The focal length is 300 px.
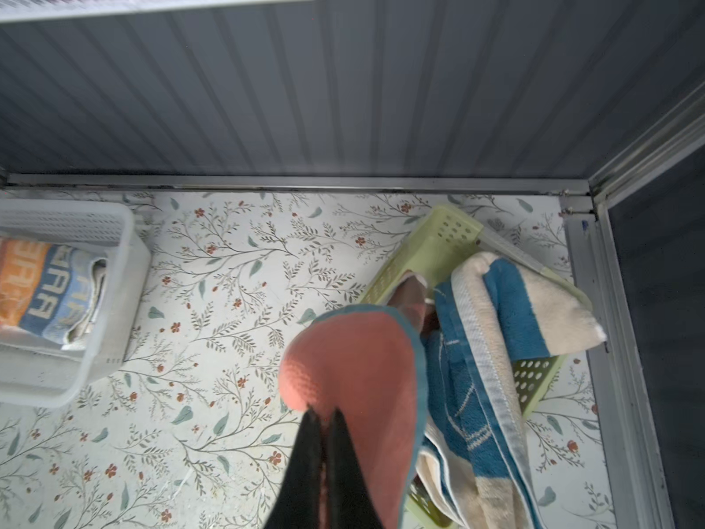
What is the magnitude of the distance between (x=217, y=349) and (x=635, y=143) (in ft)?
2.158

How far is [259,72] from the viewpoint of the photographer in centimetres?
35.5

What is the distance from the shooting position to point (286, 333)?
451 mm

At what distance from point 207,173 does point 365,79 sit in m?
0.368

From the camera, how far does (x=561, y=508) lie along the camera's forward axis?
1.240 feet

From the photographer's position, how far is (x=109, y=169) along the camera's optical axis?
0.565 m

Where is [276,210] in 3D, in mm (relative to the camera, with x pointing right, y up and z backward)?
(-137, 90, -513)

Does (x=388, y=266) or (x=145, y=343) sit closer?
(x=388, y=266)

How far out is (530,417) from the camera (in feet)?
1.335

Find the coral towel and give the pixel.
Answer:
[352, 361]

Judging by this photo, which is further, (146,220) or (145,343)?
(146,220)

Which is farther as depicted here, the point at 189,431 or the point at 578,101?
the point at 189,431

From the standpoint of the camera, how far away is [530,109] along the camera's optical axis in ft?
1.304

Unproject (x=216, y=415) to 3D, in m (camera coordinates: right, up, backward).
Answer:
(-0.200, -0.205, -0.420)

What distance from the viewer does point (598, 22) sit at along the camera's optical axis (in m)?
0.300

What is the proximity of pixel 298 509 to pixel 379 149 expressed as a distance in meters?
0.475

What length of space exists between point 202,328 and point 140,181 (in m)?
0.332

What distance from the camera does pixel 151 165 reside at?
546 millimetres

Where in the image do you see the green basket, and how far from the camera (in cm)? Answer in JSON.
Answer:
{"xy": [434, 247], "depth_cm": 46.7}
